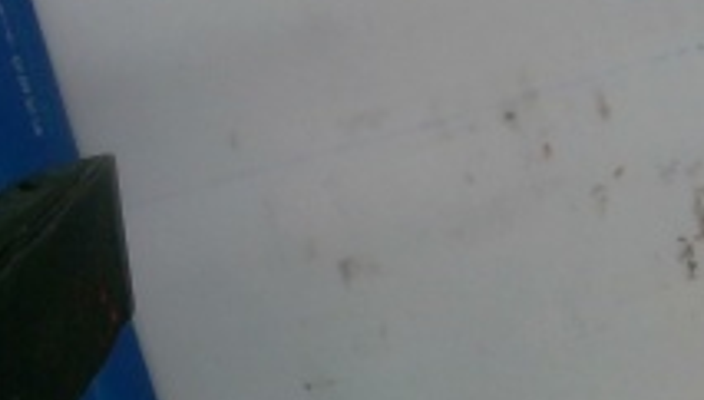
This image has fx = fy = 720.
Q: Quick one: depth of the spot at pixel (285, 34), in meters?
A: Somewhere near 0.241 m.
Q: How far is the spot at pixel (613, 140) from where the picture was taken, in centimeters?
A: I'd say 24.1 cm.
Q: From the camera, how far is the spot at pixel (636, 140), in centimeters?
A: Estimated at 24.1 cm.
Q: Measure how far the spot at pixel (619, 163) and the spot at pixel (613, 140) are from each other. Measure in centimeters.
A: The distance is about 0.8 cm.
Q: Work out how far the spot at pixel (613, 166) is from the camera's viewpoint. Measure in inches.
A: About 9.5 in from the camera.
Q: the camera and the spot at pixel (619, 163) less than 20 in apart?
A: yes
